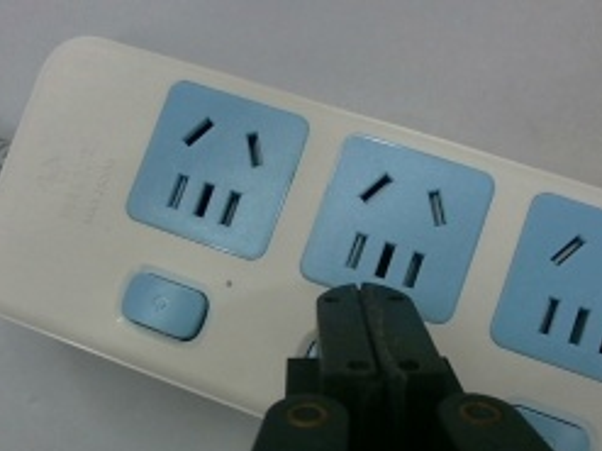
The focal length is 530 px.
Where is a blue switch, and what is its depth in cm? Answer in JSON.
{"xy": [164, 305], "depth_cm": 11.6}
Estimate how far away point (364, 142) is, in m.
0.117
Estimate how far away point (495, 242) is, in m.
0.112
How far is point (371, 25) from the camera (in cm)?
15.1
